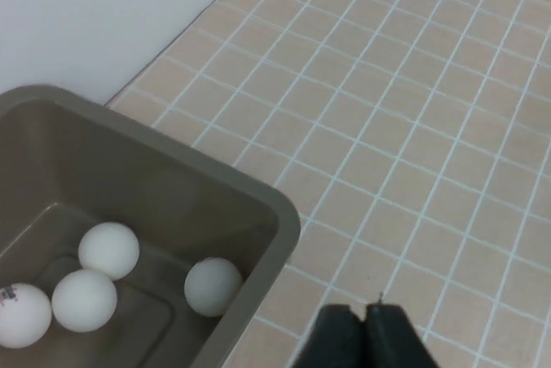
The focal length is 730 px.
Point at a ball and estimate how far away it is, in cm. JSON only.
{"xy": [17, 312], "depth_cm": 46.4}
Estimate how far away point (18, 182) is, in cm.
51.0
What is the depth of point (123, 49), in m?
0.596
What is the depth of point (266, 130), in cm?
64.5
